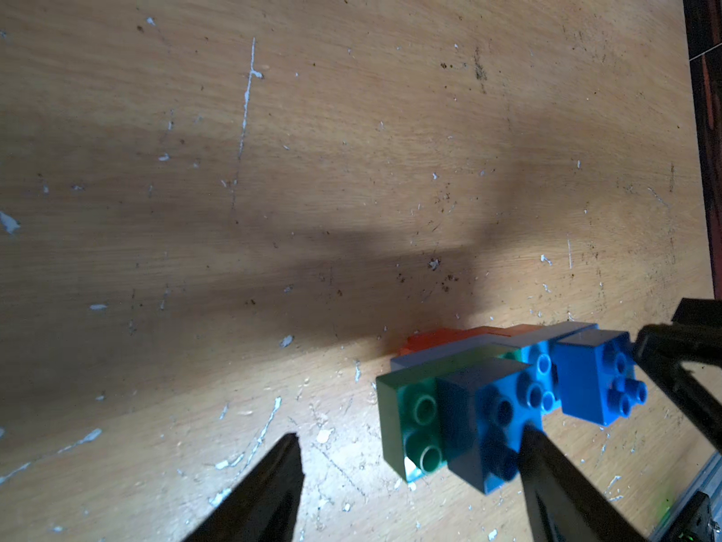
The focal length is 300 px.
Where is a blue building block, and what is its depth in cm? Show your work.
Location: (601, 390)
Edge pixels: (558, 390), (633, 365)
Span in the image = √((633 - 558)² + (390 - 365)²) = 79 px
Actual span ≈ 3.6 cm
Distance = focal length · actual span / span in the image = 300 · 3.6 / 79 = 13.7 cm
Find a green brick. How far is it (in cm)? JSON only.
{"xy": [411, 437], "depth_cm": 9.9}
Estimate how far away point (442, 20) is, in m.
0.222
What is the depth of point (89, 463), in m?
0.117
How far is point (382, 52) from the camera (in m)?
0.194
